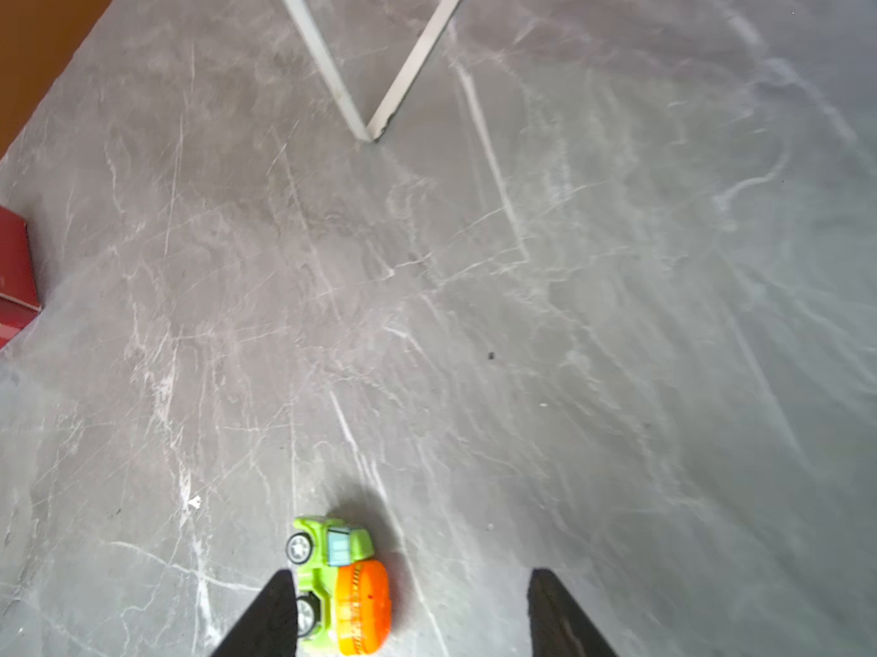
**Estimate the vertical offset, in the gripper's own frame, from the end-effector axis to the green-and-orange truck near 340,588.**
0.066 m down.

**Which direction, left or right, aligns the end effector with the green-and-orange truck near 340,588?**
Left.

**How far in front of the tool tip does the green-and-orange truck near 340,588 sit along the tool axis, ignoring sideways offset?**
0.047 m.

